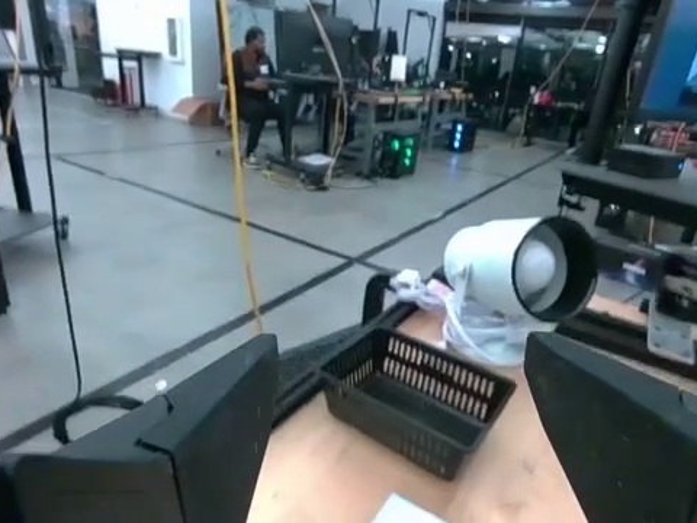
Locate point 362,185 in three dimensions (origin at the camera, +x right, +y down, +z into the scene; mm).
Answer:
(141, -775, 4812)

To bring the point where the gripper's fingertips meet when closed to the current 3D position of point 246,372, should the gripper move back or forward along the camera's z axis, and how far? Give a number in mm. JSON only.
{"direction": "back", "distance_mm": 25}

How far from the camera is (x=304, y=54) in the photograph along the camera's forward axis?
4381mm

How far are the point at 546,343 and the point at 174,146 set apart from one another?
5783 mm

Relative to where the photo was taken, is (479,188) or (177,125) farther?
(177,125)

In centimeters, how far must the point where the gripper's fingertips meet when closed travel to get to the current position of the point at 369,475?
31.1

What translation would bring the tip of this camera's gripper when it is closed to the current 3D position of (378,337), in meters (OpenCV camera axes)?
(0.019, 0.060, 0.384)

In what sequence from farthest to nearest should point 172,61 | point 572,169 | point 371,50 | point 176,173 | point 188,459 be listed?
point 172,61 → point 371,50 → point 176,173 → point 572,169 → point 188,459

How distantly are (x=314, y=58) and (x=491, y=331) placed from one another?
14.392ft

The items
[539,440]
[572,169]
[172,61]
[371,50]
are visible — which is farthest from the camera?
[172,61]

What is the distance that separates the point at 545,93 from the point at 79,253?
5.37 meters

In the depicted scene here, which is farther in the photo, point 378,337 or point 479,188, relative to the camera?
point 479,188

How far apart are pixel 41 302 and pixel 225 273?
884mm

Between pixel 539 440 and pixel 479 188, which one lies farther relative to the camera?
pixel 479 188

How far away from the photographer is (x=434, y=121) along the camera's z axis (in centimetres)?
576.0

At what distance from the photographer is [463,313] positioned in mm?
550

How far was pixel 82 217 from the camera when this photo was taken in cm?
326.0

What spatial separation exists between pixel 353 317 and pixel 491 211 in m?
2.30

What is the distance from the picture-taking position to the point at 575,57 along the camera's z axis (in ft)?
18.40

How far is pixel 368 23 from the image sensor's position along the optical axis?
5.32 meters

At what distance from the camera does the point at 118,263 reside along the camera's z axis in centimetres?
265.6

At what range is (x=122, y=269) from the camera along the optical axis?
2603 millimetres

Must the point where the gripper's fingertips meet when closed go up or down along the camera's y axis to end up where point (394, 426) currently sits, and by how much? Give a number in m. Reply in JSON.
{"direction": "down", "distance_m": 0.118}

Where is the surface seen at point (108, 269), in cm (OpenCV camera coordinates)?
(-131.6, 4.5, 258.7)

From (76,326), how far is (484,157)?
16.924 feet

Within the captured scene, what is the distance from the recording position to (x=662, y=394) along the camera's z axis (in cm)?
7.2

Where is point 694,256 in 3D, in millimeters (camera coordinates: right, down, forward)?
(277, -4, 368)
